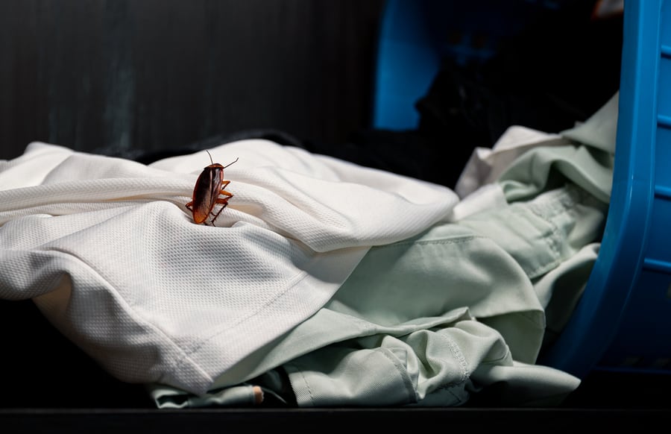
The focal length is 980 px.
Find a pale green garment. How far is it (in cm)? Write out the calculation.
Pixel: (448, 302)
Endpoints: (161, 406), (605, 209)
Size in pixels = √((605 - 161)² + (406 - 209)²) = 486 px
Physical size ≈ 30.2 cm
Depth = focal length × physical size / size in pixels = 980 × 30.2 / 486 = 60.9 cm
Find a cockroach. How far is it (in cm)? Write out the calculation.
Pixel: (209, 192)
Endpoints: (199, 224), (218, 163)
Size in pixels = √((218 - 199)² + (224 - 163)²) = 64 px
Physical size ≈ 3.5 cm
Depth = focal length × physical size / size in pixels = 980 × 3.5 / 64 = 53.6 cm
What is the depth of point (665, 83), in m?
0.65
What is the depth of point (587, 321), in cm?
64.7
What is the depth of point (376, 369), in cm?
53.8
